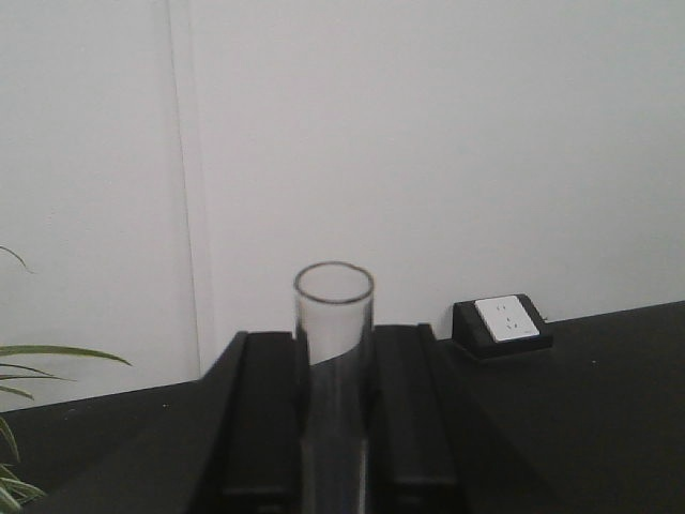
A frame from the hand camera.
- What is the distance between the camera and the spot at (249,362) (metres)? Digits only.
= 0.106
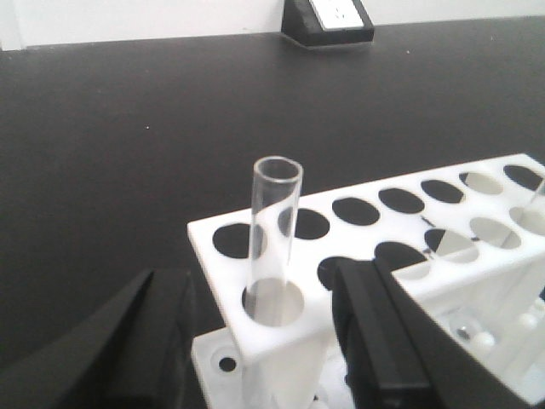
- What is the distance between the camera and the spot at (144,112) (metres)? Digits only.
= 0.474
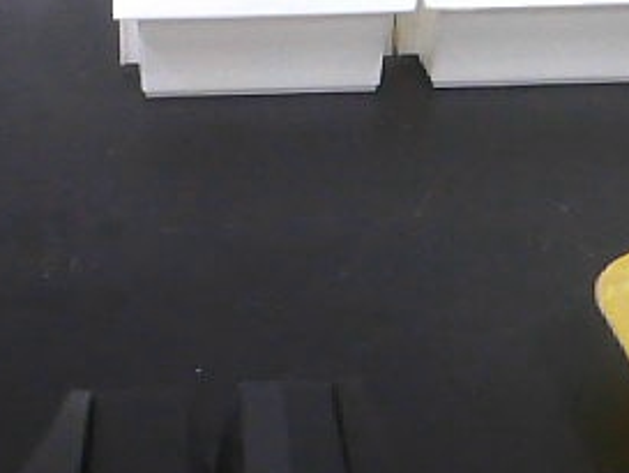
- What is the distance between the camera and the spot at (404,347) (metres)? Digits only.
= 0.423
